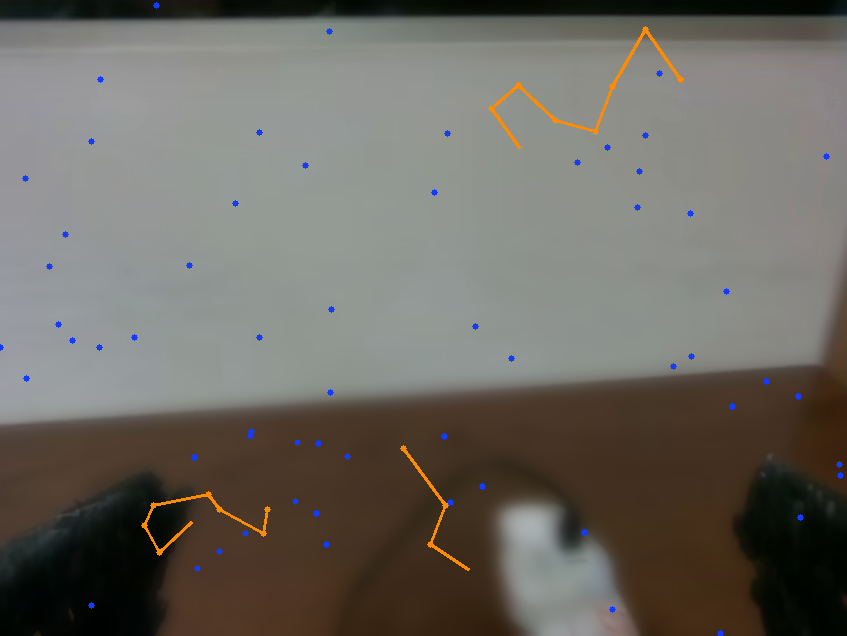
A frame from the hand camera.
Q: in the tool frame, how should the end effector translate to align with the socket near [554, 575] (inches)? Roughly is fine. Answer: right by 3 and down by 9
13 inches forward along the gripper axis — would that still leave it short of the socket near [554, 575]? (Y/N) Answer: N
